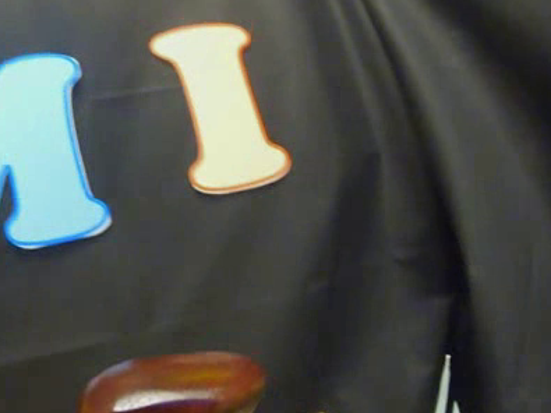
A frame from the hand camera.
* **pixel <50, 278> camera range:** 52 centimetres
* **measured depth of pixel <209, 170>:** 65 centimetres
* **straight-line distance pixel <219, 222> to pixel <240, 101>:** 22 centimetres
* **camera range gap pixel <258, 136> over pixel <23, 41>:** 19 centimetres
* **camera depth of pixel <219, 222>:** 66 centimetres
